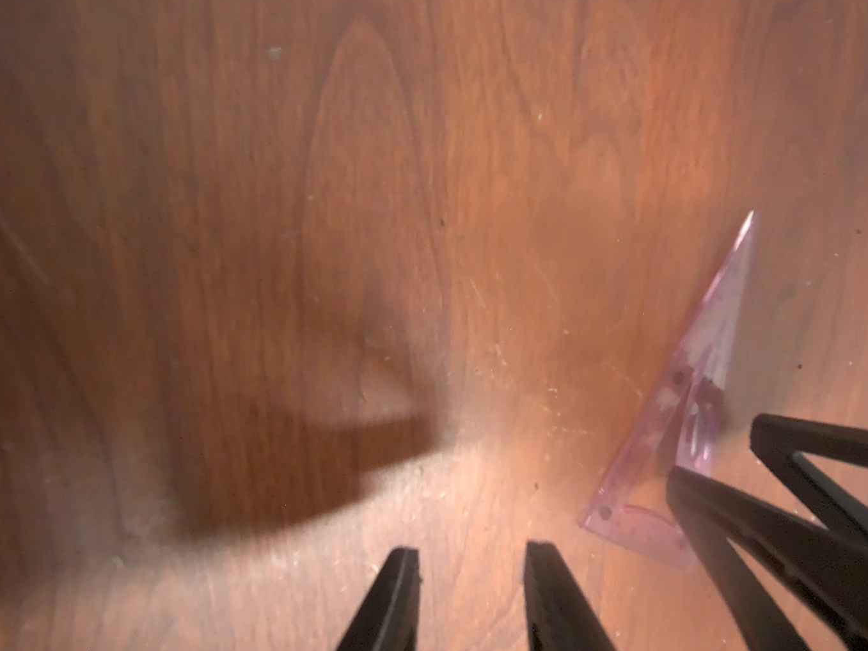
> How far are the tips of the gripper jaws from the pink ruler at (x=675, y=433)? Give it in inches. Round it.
About 4 in.
